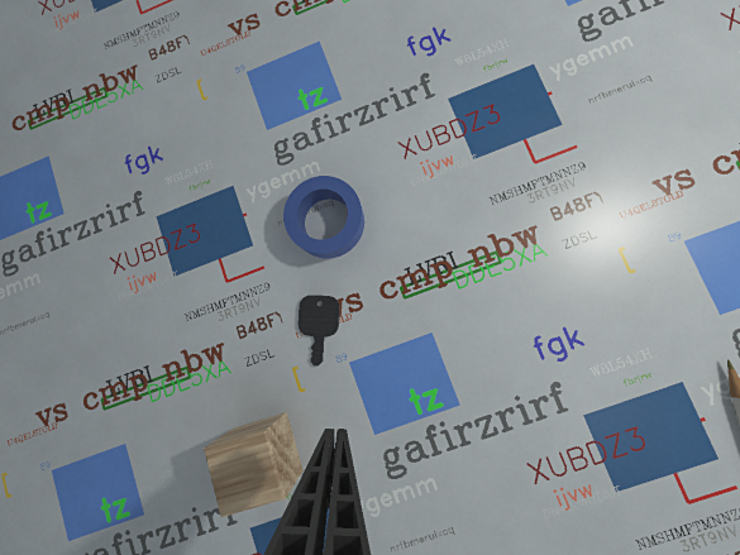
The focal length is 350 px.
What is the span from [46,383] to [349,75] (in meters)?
0.302

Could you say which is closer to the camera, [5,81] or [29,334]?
[29,334]

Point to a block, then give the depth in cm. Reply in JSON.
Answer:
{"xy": [253, 464], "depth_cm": 18.3}

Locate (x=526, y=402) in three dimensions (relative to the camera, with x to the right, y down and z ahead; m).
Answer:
(0.095, 0.076, 0.211)

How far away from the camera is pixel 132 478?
8.83 inches

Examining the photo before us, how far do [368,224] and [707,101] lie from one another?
224mm

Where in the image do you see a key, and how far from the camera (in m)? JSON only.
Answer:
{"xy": [318, 323], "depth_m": 0.224}

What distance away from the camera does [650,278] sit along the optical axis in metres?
0.214

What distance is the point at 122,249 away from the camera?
243 millimetres

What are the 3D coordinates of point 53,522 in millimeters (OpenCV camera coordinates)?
(-212, 165, 225)

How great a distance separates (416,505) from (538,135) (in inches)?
9.63

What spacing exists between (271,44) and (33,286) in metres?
0.244

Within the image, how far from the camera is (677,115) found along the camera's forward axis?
22.4 centimetres

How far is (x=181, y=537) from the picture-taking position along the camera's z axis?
0.714ft

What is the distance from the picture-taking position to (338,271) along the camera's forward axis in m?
0.230

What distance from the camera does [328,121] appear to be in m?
0.242

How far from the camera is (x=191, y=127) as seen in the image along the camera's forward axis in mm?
250

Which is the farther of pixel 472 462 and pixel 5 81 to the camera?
pixel 5 81
